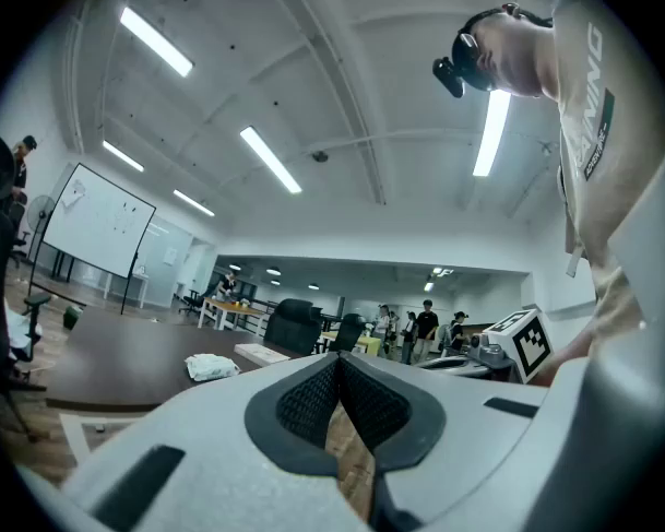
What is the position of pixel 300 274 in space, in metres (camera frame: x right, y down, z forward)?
(-1.103, 0.303, 5.686)

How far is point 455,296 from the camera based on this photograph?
4951mm

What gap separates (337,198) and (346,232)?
953 millimetres

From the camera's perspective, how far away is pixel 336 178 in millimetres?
3099

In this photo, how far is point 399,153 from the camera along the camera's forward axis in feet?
7.268

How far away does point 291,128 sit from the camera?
7.149ft

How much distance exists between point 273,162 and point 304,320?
207.5 cm

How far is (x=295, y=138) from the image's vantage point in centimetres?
235.1

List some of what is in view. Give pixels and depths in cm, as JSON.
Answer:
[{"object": "wipes pack", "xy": [212, 367], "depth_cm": 44.8}]

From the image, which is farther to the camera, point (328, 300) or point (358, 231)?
point (328, 300)

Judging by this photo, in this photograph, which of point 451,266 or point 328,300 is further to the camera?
point 328,300

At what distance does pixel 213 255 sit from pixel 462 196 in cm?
680.9

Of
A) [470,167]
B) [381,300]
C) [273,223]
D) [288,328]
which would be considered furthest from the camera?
[381,300]

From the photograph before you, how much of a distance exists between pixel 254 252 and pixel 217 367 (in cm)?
414.7

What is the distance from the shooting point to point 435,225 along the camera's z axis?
2679mm

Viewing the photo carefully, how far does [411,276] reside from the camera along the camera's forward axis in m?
5.231

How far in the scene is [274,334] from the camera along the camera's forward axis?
1258 mm

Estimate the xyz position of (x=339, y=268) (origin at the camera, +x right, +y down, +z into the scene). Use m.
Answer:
(0.215, 0.071, 5.359)
